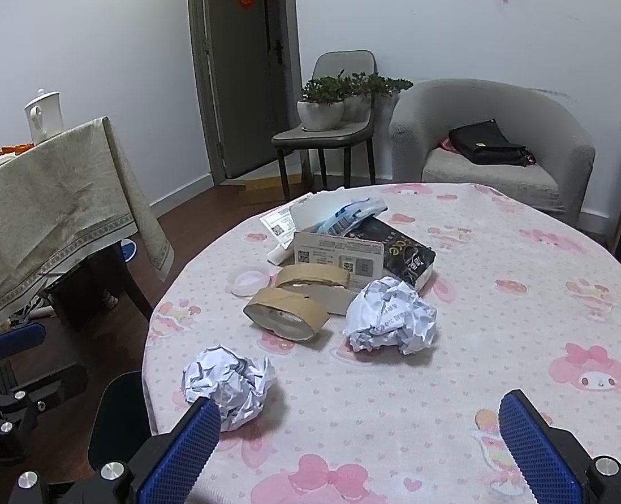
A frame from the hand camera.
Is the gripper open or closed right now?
The gripper is open, with its two fingers wide apart.
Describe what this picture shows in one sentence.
A gripper with blue pads reaches over a table with a pink cartoon-print cover holding crumpled paper, cardboard rings and small packaging, with chairs and potted plants behind it.
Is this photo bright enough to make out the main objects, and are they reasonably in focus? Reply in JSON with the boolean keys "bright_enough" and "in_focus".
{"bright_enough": true, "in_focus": true}
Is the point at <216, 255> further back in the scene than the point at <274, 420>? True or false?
true
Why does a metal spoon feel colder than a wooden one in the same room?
Metal conducts heat away from your hand faster than wood does, so it feels colder even at the same temperature.
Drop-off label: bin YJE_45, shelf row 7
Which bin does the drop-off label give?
The label gives bin YJE_45.
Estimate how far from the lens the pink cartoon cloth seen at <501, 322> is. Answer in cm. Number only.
23.2
